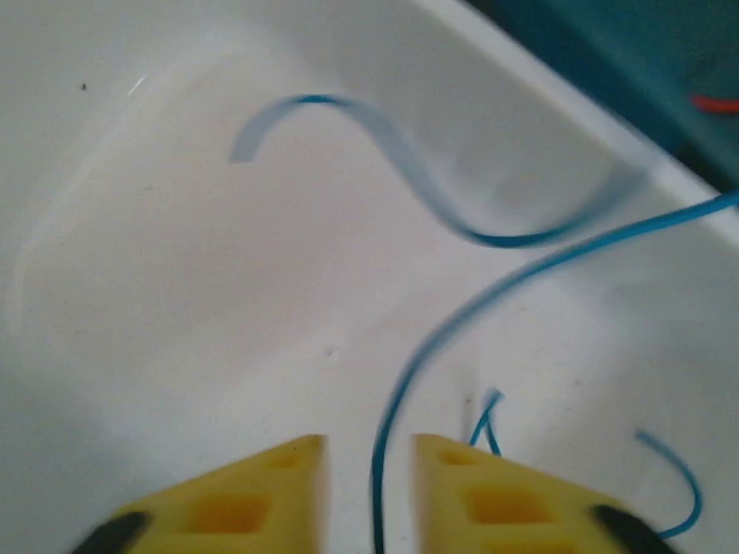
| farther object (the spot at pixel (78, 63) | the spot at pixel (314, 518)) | spot at pixel (78, 63) |
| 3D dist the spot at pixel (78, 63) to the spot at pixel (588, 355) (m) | 0.179 |
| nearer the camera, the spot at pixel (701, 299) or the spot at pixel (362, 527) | spot at pixel (701, 299) |
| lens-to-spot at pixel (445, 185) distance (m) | 0.156 |
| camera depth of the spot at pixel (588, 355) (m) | 0.156 |
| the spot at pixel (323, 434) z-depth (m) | 0.159 |
